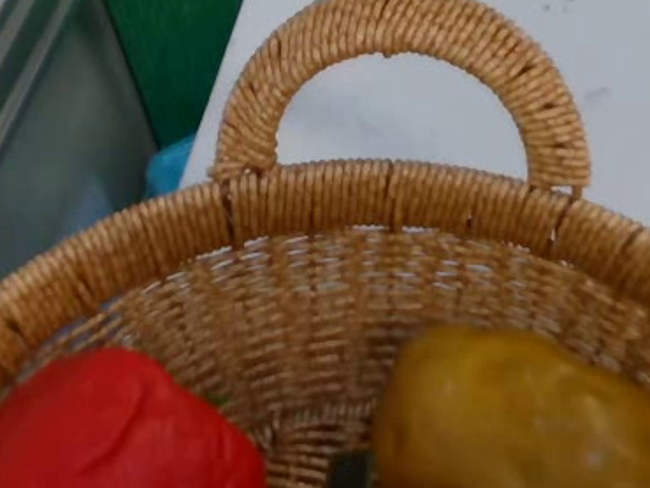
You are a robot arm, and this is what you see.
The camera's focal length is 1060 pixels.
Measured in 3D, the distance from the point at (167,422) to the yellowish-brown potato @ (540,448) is 95 mm.
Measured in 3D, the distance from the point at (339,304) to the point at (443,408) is 73 mm.
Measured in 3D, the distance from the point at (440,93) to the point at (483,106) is 20 mm.
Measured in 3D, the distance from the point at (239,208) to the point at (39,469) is 94 mm.
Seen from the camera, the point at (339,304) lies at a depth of 339 mm.
